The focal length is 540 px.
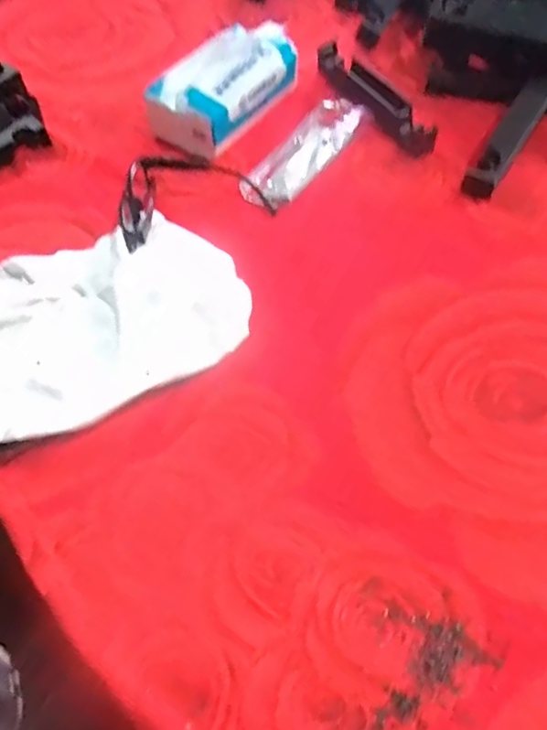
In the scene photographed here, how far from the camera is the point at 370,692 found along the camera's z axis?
302 millimetres

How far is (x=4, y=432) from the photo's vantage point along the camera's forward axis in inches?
14.49

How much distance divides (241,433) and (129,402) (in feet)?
0.272

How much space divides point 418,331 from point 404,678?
243mm

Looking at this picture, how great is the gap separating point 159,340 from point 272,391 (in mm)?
93

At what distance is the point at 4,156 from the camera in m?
0.554

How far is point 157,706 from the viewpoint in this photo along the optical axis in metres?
0.298

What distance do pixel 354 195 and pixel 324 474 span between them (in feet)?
0.925

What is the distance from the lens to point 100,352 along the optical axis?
1.315ft

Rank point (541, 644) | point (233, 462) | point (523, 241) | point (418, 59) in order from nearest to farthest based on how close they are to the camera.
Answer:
point (541, 644), point (233, 462), point (523, 241), point (418, 59)

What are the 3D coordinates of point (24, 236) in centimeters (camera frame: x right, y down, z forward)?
(-24.1, -12.4, 52.3)

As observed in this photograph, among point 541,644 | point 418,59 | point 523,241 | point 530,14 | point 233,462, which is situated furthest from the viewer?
point 418,59

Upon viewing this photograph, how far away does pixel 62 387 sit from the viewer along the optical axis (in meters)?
0.388

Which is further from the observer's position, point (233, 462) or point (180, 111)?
point (180, 111)

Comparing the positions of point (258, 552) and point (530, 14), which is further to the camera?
point (530, 14)

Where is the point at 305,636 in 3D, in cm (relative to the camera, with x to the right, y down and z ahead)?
(1.9, 15.9, 31.8)

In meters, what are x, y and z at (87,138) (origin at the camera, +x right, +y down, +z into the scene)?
(-0.198, -0.241, 0.577)

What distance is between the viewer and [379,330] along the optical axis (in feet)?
1.425

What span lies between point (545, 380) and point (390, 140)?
0.298m

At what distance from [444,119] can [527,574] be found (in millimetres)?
461

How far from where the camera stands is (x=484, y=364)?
0.411 meters

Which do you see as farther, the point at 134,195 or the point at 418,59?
the point at 418,59

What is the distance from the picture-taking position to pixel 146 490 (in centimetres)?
37.0
